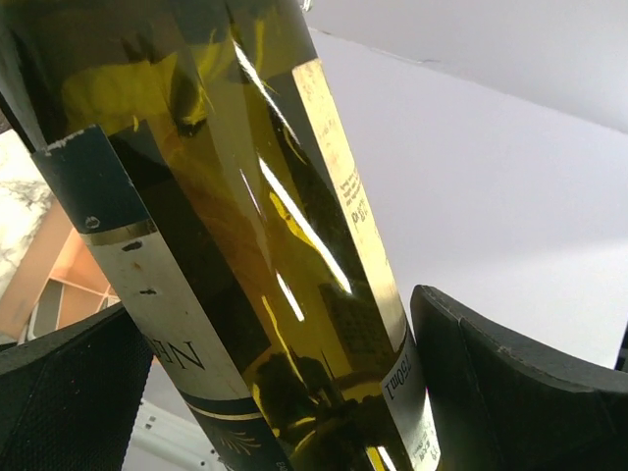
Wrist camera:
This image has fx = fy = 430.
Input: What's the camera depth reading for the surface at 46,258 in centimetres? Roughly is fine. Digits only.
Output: 52
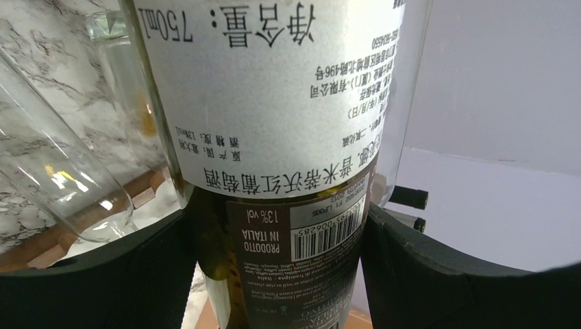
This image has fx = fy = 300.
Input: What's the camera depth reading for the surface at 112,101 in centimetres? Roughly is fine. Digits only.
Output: 31
